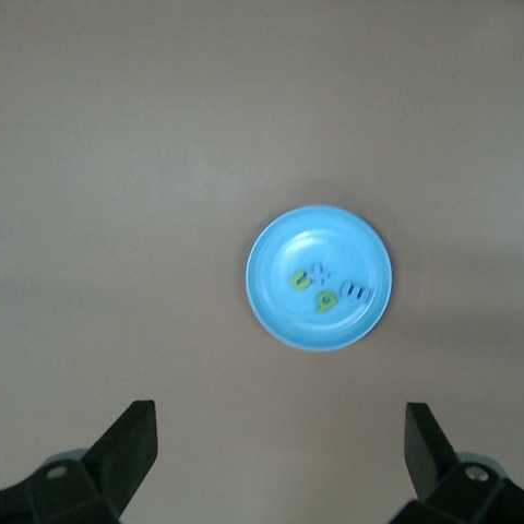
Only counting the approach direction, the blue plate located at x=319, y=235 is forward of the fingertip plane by 43.5 centimeters.
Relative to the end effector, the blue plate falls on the right.
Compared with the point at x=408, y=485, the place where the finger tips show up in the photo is higher.
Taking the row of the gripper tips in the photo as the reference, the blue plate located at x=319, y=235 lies above it.
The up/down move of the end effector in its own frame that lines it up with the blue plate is 6.8 centimeters up.
